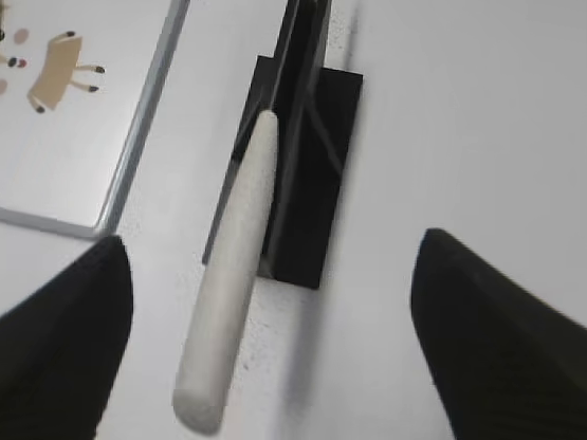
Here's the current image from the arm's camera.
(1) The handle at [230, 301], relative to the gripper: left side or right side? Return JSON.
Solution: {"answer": "left"}
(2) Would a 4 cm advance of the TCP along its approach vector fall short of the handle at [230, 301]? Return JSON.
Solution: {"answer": true}
